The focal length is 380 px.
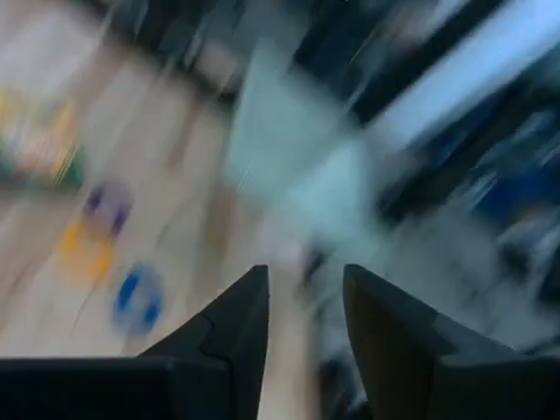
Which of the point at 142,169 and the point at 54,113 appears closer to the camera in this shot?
the point at 54,113

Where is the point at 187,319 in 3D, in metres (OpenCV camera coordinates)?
(-0.093, 0.109, 0.375)

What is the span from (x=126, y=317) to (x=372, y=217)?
11.89 inches

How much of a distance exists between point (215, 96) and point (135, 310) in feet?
1.408

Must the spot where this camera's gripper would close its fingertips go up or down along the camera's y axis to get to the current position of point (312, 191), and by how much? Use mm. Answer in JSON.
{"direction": "up", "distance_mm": 39}

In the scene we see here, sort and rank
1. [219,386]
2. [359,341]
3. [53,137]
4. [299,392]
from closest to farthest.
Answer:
1. [219,386]
2. [359,341]
3. [53,137]
4. [299,392]

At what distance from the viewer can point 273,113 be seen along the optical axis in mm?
456

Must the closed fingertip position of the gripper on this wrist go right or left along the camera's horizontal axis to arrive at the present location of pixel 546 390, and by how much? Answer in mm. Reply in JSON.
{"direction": "right", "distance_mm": 18}

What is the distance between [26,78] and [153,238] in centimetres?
22.8

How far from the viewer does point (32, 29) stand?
1.513ft

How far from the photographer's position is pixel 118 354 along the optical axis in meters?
0.312

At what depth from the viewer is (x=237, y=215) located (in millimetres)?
520

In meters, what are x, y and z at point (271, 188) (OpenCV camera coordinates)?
(-0.008, -0.020, 0.356)

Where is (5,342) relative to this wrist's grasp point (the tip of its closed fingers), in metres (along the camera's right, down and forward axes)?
(-0.206, 0.075, 0.156)

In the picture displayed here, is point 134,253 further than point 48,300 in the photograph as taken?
Yes

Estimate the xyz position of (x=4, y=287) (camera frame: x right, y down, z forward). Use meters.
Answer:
(-0.212, 0.060, 0.284)

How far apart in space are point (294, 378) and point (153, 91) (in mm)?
437

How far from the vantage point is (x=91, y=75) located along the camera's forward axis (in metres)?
0.485

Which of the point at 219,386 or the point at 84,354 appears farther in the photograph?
the point at 84,354

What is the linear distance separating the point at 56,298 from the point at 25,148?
137mm

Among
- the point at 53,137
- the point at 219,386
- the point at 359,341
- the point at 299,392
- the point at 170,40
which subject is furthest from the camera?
the point at 170,40

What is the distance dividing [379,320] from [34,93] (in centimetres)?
46.3

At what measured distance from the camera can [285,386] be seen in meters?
0.407

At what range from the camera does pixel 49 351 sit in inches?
11.03

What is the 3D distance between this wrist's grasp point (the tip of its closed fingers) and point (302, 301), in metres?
0.411

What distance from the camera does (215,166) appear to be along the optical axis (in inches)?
21.60

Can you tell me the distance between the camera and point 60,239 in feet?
1.098
